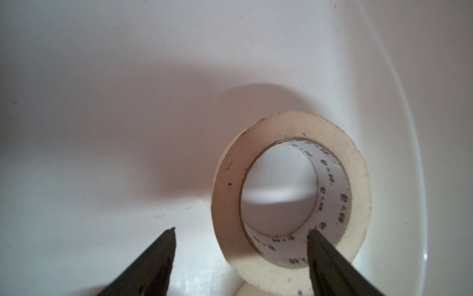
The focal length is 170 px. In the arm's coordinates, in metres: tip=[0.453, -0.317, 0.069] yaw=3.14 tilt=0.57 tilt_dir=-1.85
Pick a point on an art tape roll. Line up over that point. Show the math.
Art tape roll: pixel (268, 260)
Going straight down, the gripper lands at: (237, 233)
Gap right in the picture ≈ 0.020 m
Gap up in the picture ≈ -0.018 m
Picture right, in the arm's axes = (cos(yaw), sin(yaw)) = (cos(3.14), sin(3.14)) = (-1.000, 0.002)
Picture up, in the arm's axes = (-sin(yaw), cos(yaw)) = (-0.002, -1.000)
Move = gap right * picture right + gap up * picture up = 0.020 * (-1.000, 0.002) + (-0.018) * (-0.002, -1.000) = (-0.020, 0.018) m
New position = tip + move = (0.453, -0.317) + (-0.020, 0.018) = (0.433, -0.299) m
Distance to move = sqrt((-0.020)^2 + 0.018^2) = 0.027 m
Lined up before the move (within 0.02 m)? 0.027 >= 0.02, so no
